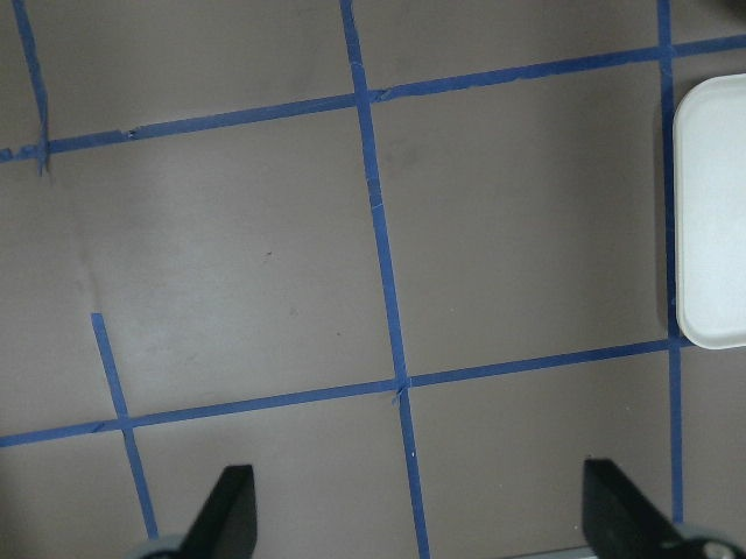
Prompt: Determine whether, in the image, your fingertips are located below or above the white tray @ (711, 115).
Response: below

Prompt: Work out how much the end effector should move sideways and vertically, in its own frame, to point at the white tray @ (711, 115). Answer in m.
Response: 0.255 m right and 0.157 m up

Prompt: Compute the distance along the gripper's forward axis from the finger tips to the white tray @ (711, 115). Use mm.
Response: 290 mm

